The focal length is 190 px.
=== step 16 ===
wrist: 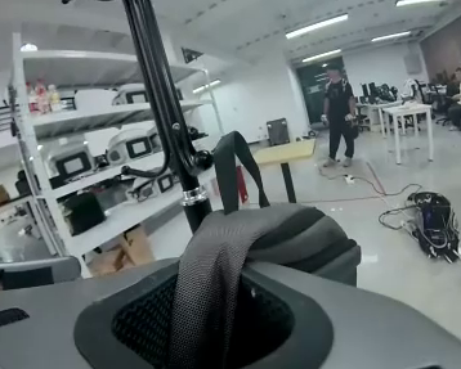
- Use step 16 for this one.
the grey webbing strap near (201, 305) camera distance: 0.09 m
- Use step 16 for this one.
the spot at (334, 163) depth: 3.13 m
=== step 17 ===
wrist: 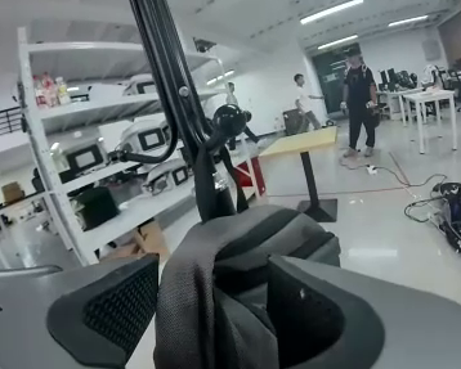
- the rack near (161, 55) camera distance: 0.20 m
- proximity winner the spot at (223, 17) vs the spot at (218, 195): the spot at (218, 195)
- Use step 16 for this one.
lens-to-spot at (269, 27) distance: 3.17 m
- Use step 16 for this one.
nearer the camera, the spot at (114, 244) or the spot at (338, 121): the spot at (114, 244)
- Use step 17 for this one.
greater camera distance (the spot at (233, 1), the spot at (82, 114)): the spot at (233, 1)
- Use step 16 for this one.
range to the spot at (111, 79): 1.43 m
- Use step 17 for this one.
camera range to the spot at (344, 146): 3.42 m
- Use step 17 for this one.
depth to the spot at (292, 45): 4.05 m
